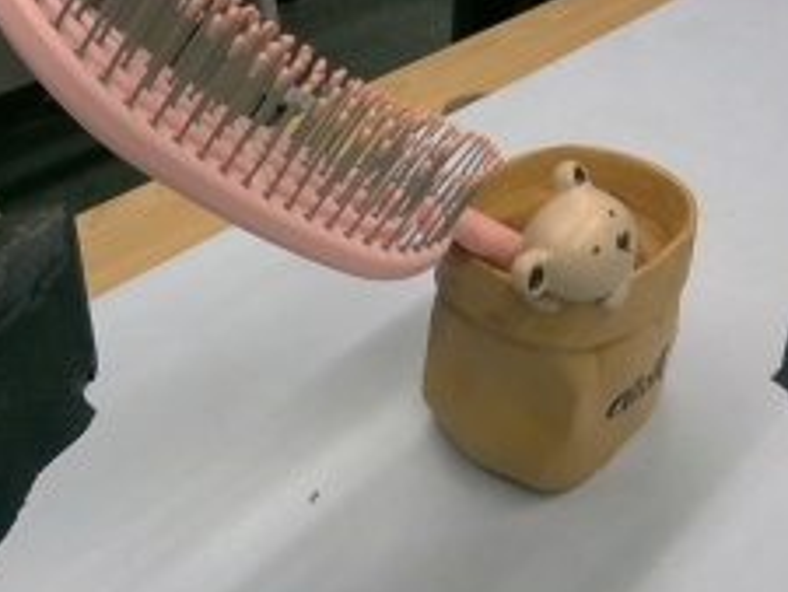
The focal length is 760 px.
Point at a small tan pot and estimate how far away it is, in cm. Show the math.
Pixel: (541, 383)
Edges: (439, 286), (670, 344)
Size in the image = √((670 − 439)² + (344 − 286)²) = 238 px
Actual size ≈ 7.1 cm
Distance from the camera = focal length × actual size ÷ size in the image = 760 × 7.1 ÷ 238 = 22.7 cm
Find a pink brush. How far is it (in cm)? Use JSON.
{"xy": [327, 166], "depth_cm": 14.5}
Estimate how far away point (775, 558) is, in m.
0.215
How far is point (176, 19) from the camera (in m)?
0.123
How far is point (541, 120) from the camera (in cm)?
41.9
